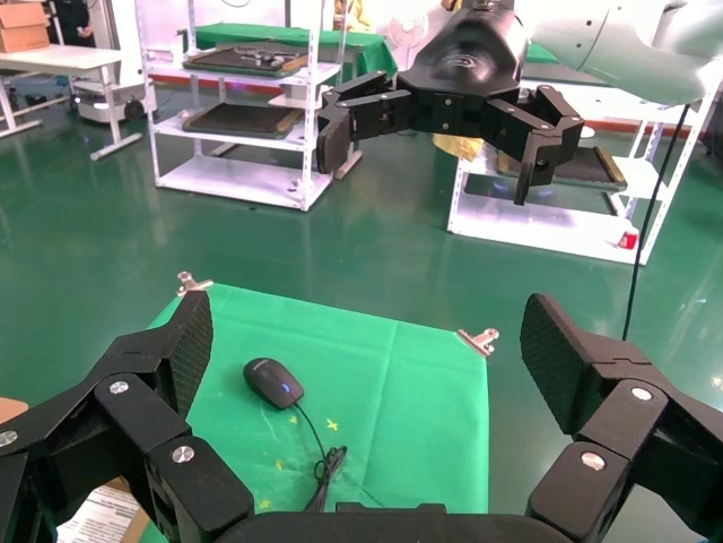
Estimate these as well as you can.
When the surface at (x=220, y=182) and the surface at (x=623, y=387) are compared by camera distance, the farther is the surface at (x=220, y=182).
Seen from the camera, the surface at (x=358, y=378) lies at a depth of 78 cm.
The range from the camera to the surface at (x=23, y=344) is 176 cm.
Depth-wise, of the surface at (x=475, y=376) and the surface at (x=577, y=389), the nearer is the surface at (x=577, y=389).
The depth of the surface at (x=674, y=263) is 266 cm.
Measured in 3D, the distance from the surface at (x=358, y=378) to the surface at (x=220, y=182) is 250 cm.
